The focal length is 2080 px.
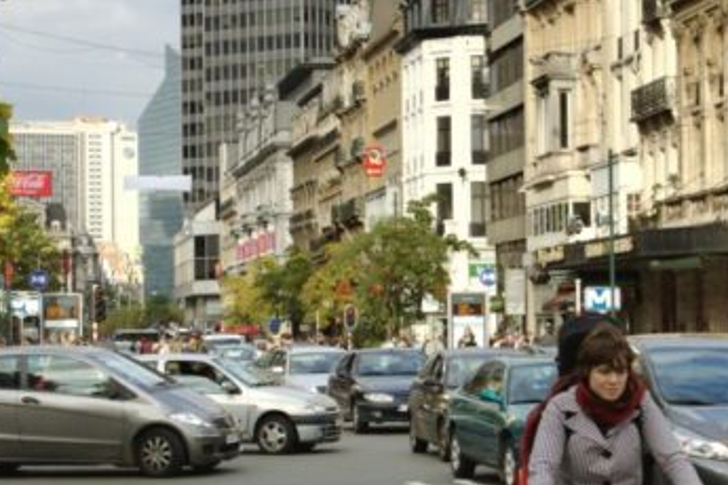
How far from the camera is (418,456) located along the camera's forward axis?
3081 cm

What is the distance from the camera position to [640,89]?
67.7 m

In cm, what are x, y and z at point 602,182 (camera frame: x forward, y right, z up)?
(6837, 786, 198)

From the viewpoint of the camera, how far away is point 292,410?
32.6 metres

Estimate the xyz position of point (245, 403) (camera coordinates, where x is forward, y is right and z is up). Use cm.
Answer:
(3291, -187, -256)

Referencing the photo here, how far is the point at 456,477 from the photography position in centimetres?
2547

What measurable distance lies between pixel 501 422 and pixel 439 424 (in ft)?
20.5

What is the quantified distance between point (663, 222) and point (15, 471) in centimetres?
3790

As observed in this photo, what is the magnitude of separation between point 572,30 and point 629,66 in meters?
8.13

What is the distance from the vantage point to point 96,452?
27160 millimetres

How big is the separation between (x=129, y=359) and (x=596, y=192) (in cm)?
4187

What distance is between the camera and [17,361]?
27267 mm

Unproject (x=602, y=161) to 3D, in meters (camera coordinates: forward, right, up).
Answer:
(72.37, 8.32, 2.83)

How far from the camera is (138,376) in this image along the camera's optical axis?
27665mm

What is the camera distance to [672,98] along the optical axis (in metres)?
64.5

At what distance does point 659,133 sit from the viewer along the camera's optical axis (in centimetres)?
6649

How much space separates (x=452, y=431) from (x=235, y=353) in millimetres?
28457

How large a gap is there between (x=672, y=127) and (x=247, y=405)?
34415 mm
